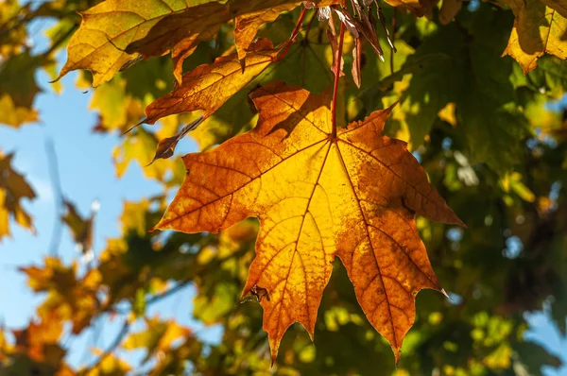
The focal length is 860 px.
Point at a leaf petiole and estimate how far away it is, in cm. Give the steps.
Pixel: (336, 81)
Opposite edges: (332, 139), (341, 22)
Apparent size = sqrt((341 - 332)^2 + (139 - 22)^2) = 117 px
Real size: about 5.0 cm
Depth = focal length * real size / apparent size = 860 * 5.0 / 117 = 36.8 cm
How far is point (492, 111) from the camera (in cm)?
46.6
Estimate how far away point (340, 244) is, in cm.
37.4
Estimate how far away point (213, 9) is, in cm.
32.0
